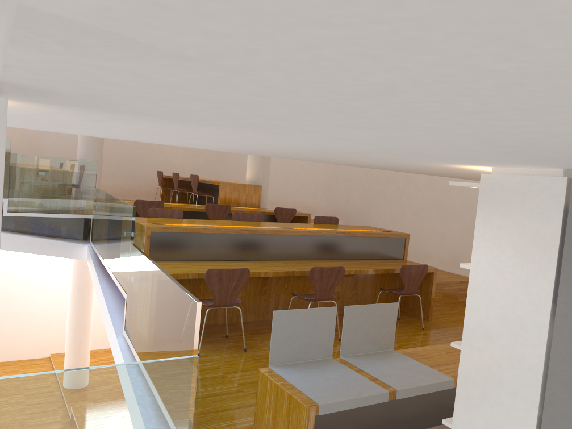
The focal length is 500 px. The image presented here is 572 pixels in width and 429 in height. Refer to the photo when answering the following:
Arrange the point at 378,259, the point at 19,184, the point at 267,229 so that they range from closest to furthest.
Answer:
the point at 267,229
the point at 378,259
the point at 19,184

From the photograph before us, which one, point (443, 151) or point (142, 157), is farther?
point (142, 157)

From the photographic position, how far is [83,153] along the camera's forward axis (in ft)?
28.6

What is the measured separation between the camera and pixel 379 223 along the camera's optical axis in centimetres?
860

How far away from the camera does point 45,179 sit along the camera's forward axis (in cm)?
677

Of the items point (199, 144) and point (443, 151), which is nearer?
point (443, 151)

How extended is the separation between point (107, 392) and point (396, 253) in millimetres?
4234

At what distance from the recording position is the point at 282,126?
45.5 inches

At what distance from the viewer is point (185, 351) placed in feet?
8.92

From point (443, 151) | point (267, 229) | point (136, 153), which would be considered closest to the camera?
point (443, 151)

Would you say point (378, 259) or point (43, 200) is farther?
point (43, 200)

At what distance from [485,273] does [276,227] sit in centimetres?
353

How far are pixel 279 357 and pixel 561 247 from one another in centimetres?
174

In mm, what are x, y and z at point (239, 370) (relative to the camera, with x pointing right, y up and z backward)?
(-344, -1150, -3723)

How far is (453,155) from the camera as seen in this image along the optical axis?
5.09 feet

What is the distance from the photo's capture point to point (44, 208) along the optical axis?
6803 millimetres

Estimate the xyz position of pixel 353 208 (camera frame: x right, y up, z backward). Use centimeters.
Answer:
(123, 10, -924)

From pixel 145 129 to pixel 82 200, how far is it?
5.97 m

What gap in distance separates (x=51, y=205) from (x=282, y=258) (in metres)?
3.61

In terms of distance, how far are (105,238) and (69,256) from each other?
62.9 inches

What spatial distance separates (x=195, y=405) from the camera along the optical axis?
10.2 ft

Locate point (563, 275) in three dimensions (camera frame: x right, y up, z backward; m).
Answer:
(0.93, -0.21, -1.68)

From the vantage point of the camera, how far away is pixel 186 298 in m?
2.75
